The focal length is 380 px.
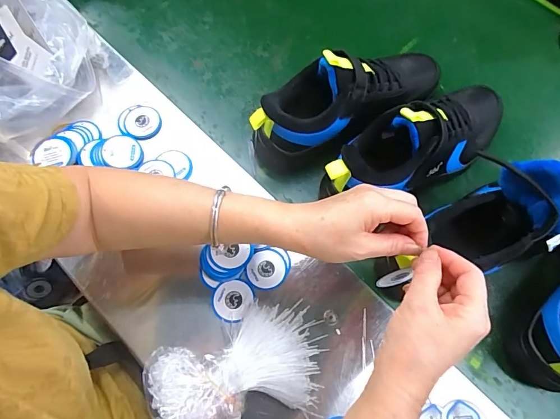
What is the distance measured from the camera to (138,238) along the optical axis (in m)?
0.36

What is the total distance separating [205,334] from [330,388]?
15.7cm

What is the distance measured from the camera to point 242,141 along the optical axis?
0.54 meters

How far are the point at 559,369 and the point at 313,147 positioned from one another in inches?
13.93

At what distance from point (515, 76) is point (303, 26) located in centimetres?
33.8

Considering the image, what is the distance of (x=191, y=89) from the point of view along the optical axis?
22.52 inches

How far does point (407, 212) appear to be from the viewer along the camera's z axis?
32.1cm

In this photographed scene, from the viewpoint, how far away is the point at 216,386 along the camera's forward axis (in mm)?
375

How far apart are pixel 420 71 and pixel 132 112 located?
0.40 m

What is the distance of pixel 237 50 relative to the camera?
60.7cm

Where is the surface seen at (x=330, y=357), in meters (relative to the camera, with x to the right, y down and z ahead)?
(0.055, 0.162, 0.415)

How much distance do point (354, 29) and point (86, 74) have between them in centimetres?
40.8

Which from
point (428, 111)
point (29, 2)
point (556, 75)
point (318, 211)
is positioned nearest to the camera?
point (318, 211)

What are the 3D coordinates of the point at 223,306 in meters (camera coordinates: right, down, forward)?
(-0.064, 0.110, 0.428)

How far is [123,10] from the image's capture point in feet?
2.02

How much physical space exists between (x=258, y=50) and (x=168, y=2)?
0.573ft

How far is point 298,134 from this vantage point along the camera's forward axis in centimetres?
46.1

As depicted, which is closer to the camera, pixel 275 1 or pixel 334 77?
pixel 334 77

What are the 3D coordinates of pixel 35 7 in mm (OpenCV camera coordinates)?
(-309, -255, 477)

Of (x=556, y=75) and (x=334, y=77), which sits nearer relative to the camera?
(x=334, y=77)

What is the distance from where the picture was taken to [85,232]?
0.35 meters

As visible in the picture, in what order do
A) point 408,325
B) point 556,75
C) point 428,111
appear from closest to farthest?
point 408,325 < point 428,111 < point 556,75

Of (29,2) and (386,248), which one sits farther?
(29,2)
